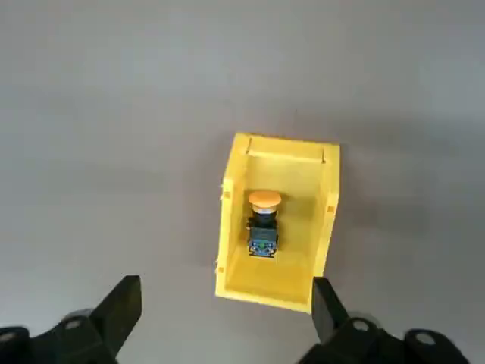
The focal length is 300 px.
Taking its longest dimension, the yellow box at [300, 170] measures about 7.5 in.
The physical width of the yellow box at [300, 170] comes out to 4.5 in.
